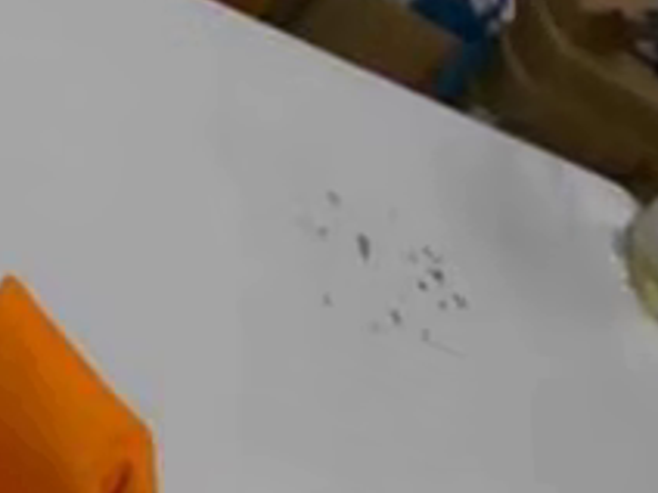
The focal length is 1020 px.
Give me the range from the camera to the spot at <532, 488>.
approximately 54.6 cm
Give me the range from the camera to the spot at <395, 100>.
approximately 68.6 cm
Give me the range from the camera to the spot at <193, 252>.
approximately 46.5 cm
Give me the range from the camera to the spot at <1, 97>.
approximately 43.3 cm
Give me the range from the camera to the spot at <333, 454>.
approximately 45.5 cm
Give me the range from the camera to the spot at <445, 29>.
approximately 211.5 cm
